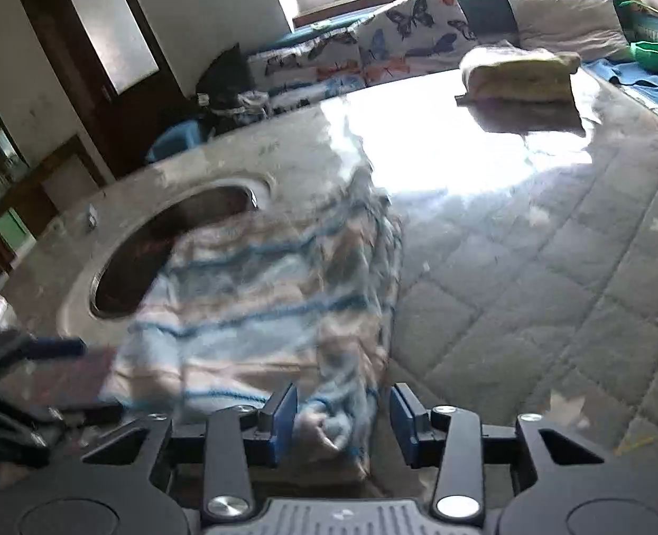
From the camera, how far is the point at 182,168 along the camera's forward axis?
2.122 ft

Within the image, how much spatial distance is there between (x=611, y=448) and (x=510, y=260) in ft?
0.450

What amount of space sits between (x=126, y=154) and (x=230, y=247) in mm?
2942

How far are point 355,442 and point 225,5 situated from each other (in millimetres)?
2354

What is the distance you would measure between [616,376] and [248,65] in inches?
84.53

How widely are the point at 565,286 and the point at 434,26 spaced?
184.4 cm

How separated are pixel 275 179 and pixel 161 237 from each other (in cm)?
16.2

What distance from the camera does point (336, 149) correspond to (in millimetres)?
463

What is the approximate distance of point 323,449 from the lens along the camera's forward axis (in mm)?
140

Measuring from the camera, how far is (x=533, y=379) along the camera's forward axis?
173 millimetres

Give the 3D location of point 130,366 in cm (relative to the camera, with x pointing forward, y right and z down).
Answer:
(24.1, -13.8, 6.6)

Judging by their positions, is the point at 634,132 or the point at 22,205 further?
the point at 22,205

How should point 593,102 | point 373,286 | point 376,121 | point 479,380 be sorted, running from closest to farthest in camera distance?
point 479,380, point 373,286, point 593,102, point 376,121

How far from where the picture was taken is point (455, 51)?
1.603 m

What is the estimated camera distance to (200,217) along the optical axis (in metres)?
0.461

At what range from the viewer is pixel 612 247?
0.695 feet

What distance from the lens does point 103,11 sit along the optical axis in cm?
207.2

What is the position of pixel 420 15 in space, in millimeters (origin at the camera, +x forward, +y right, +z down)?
(1570, 423, -1226)

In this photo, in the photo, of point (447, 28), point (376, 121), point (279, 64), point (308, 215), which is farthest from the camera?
point (279, 64)

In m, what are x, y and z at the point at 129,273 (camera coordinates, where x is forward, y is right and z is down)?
(0.430, -0.240, 0.003)

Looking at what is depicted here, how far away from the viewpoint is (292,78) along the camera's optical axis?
1821mm

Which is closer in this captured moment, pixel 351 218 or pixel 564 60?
pixel 351 218
